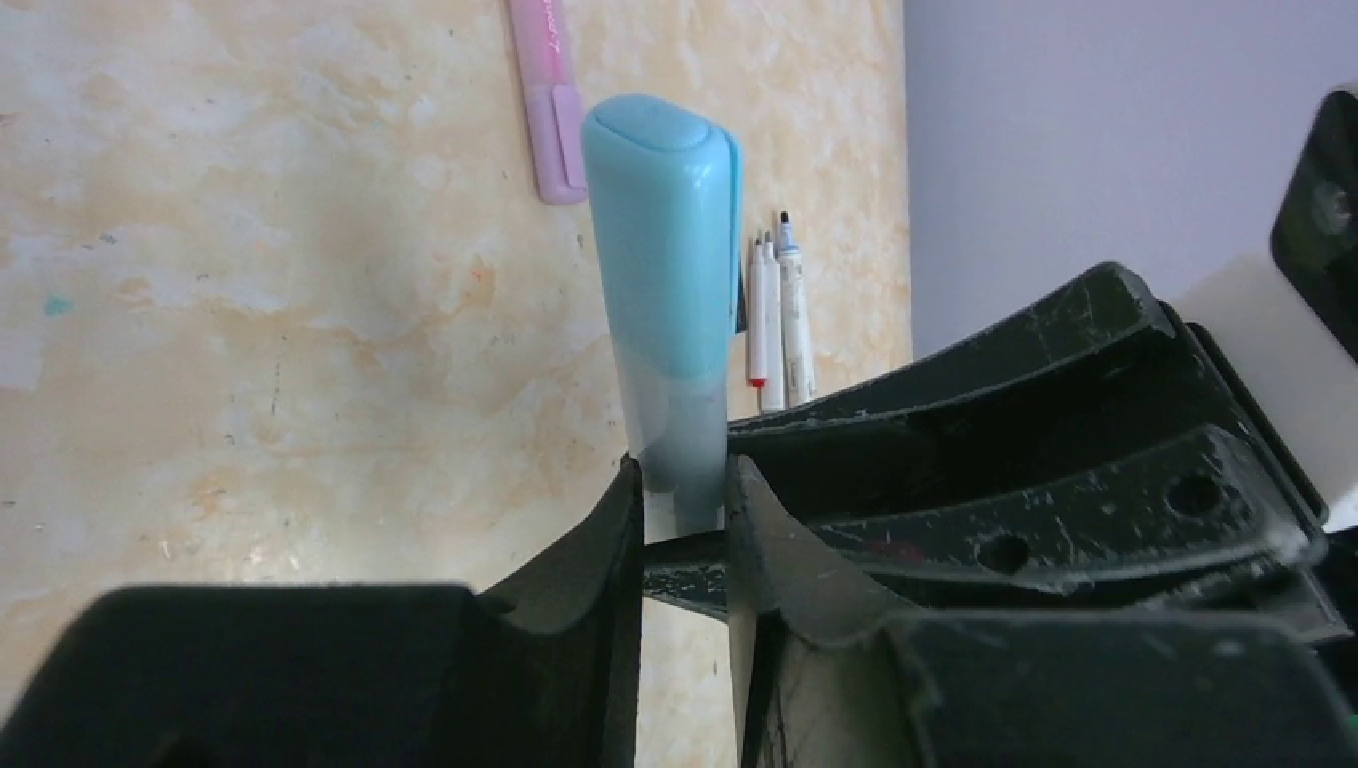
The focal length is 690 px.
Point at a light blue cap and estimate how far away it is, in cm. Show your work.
Position in the image: (662, 240)
Endpoints: (661, 100), (661, 370)
Size in pixels = 370 - 100 = 270 px
Actual size ≈ 4.2 cm
Depth = focal length * actual size / size in pixels = 690 * 4.2 / 270 = 10.7 cm
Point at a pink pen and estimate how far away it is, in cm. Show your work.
Position in the image: (548, 96)
Endpoints: (524, 104), (578, 96)
Size in pixels = sqrt((578 - 524)^2 + (104 - 96)^2) = 55 px
Actual size ≈ 2.2 cm
Depth = focal length * actual size / size in pixels = 690 * 2.2 / 55 = 27.6 cm
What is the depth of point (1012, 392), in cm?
15.4
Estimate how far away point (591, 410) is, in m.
0.310
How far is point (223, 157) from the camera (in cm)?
20.0
